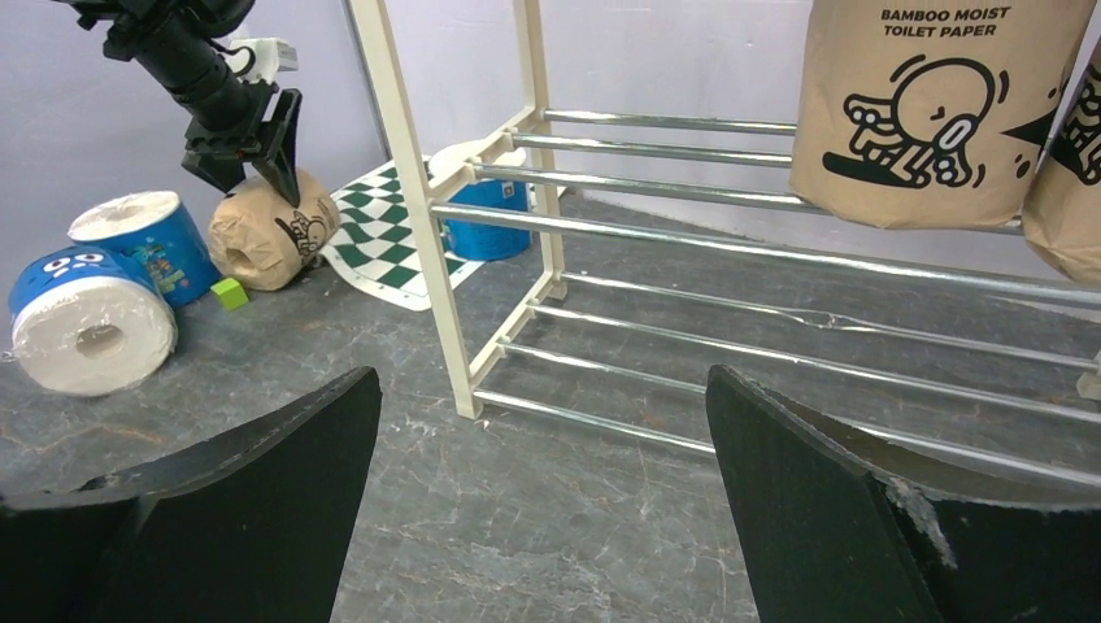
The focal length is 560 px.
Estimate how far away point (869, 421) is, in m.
0.416
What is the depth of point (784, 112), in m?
0.578
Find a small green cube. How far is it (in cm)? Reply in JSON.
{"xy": [231, 295], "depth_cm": 61.1}
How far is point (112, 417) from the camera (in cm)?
49.8
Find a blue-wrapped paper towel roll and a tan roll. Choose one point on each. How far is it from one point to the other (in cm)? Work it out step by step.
Blue-wrapped paper towel roll: pixel (139, 226), depth ≈ 57.6 cm
Tan roll: pixel (269, 236), depth ≈ 60.1 cm
Offset across the image ≈ 12.4 cm
Depth offset = 60.1 - 57.6 = 2.5 cm
Total distance = √(offset across the image² + depth offset²) = √(12.4² + 2.5²) = 12.6 cm
